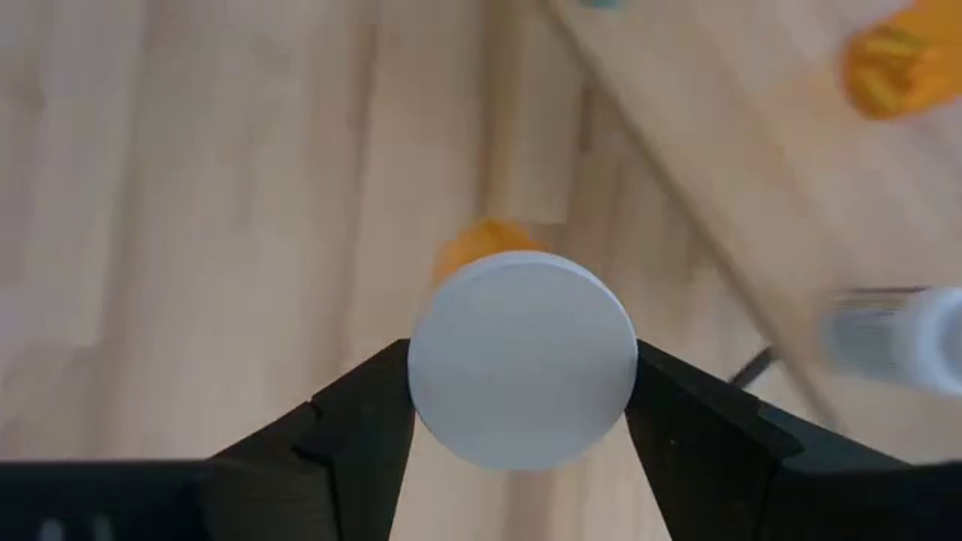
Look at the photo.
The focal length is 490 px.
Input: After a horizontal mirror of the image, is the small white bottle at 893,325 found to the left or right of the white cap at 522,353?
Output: Left
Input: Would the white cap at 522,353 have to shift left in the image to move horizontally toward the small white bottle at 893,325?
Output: No
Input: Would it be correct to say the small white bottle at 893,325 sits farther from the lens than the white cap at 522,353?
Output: Yes
